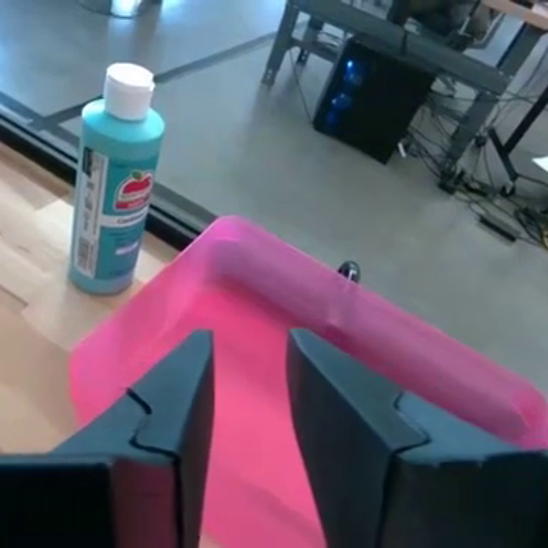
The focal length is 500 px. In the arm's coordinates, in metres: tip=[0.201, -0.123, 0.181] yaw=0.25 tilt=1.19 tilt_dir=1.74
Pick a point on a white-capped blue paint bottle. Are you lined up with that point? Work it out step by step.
White-capped blue paint bottle: at (122, 128)
Spot straight below the gripper: below the image
Error right in the image ≈ -0.053 m
Error up in the image ≈ 0.197 m
Image right, in the arm's axes = (cos(yaw), sin(yaw)) = (cos(0.25), sin(0.25)) = (0.969, 0.247)
Image up, in the arm's axes = (-sin(yaw), cos(yaw)) = (-0.247, 0.969)
Move = error right × image right + error up × image up = -0.053 × (0.969, 0.247) + 0.197 × (-0.247, 0.969) = (-0.100, 0.178) m
Goal = tip + move = (0.201, -0.123) + (-0.100, 0.178) = (0.101, 0.055) m
Length of the move = √((-0.100)² + 0.178²) = 0.204 m
Lined up (within 0.02 m)? 0.204 ≥ 0.02, so no
